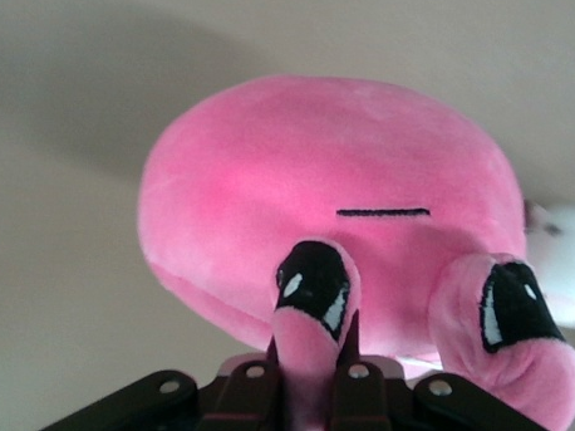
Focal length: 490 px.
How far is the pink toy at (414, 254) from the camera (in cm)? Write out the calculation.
True size ≈ 14.6 cm
Opposite edges: (213, 323), (523, 217)
Apparent size = √((523 − 213)² + (323 − 217)²) = 328 px
Depth = focal length × true size ÷ apparent size = 490 × 14.6 ÷ 328 = 21.8 cm
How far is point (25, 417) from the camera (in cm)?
55.2
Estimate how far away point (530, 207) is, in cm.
51.0
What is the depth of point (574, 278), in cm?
42.2
